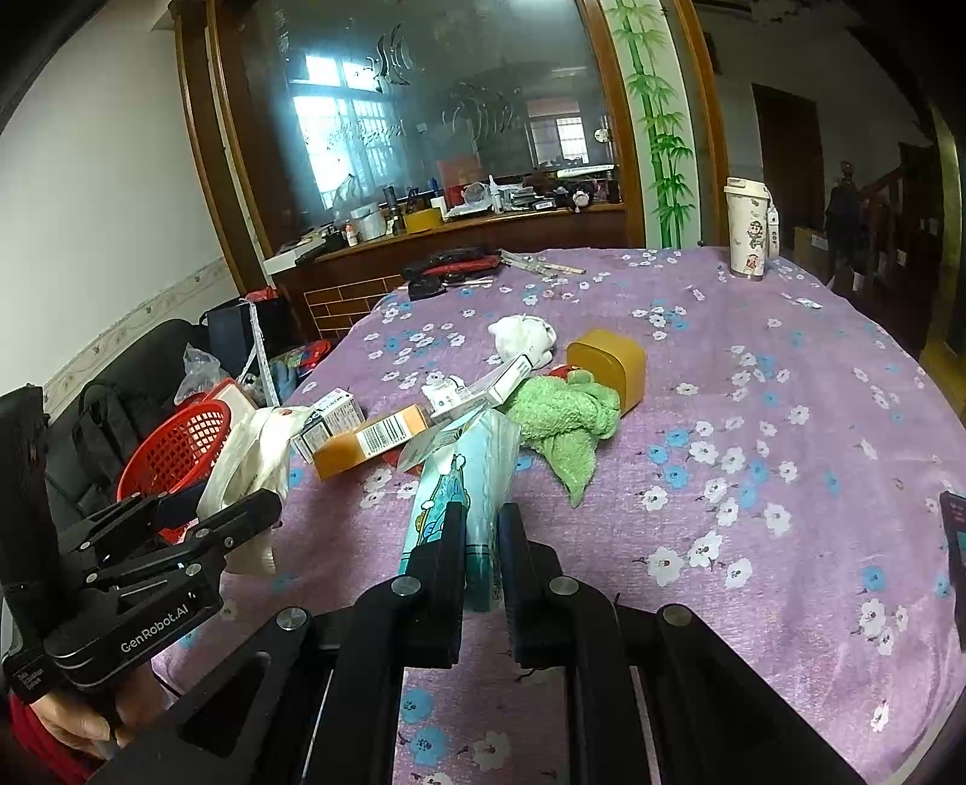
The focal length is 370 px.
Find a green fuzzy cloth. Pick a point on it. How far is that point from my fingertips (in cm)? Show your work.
Where the fingertips would meet: at (479, 518), depth ≈ 12.9 cm
Green fuzzy cloth: at (561, 418), depth ≈ 23.9 cm
Forward = object depth - fingertip depth = 23.9 - 12.9 = 11.0 cm
Right of the fingertips ≈ 5.5 cm
Down from the fingertips ≈ -3.6 cm
Distance = √(forward² + right² + down²) = √(11.0² + 5.5² + (-3.6)²) = 12.8 cm
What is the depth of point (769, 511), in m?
0.190
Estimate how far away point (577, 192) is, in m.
0.742
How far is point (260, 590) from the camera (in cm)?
22.3
